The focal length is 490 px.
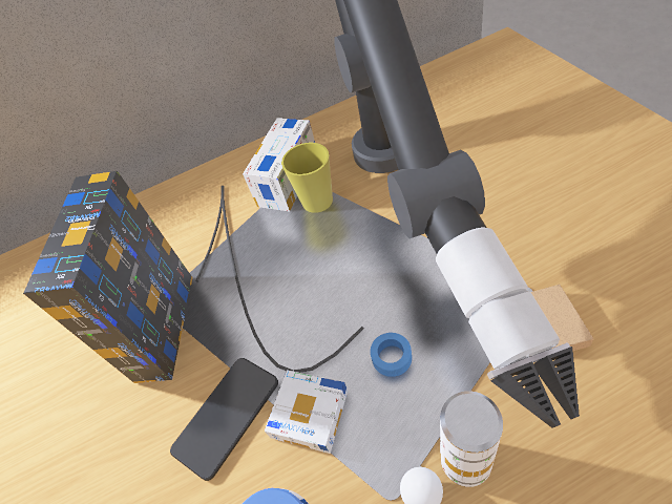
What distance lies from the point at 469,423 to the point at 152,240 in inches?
17.61

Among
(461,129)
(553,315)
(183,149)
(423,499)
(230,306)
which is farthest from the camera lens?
(183,149)

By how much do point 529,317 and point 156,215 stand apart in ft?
2.10

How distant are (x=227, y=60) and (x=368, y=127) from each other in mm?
328

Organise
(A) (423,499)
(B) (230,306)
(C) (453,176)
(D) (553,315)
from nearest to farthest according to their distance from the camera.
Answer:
(A) (423,499), (C) (453,176), (D) (553,315), (B) (230,306)

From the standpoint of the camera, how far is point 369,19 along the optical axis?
1.841 feet

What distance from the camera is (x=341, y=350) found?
627mm

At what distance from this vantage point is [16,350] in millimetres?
725

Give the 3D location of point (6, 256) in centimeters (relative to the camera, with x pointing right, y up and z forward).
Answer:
(-57.7, -0.8, 85.6)

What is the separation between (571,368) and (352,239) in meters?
0.36

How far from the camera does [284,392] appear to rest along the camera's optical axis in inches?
22.80

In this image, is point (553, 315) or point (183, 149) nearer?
point (553, 315)

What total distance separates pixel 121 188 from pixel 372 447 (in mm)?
419

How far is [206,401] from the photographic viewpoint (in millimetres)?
610

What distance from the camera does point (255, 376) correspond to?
619 mm

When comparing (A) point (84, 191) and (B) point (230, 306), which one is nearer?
(A) point (84, 191)

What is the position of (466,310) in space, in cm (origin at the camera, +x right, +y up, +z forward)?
(13.3, -5.9, 49.7)

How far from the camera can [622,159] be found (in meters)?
0.75

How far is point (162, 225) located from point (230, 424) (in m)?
0.39

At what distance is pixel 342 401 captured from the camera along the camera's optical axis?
57.8 centimetres

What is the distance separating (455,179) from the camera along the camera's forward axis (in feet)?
1.73

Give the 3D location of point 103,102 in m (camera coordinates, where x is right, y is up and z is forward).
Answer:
(-0.410, 0.264, 0.862)

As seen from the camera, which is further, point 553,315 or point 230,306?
point 230,306
